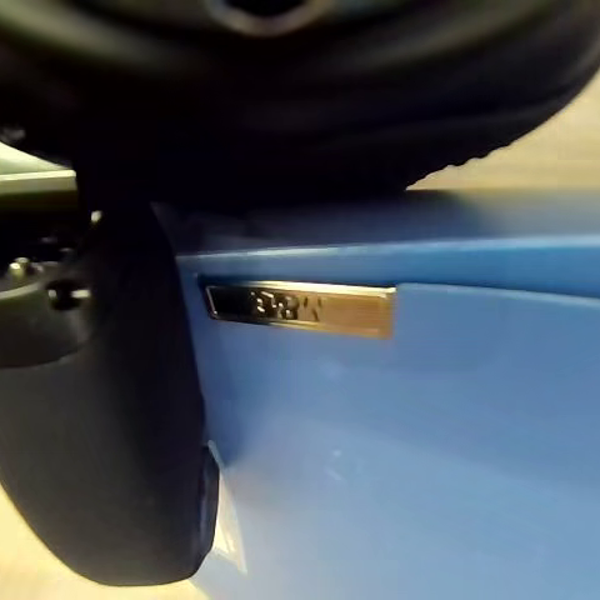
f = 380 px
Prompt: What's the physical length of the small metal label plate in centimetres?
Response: Around 3.2 centimetres long.

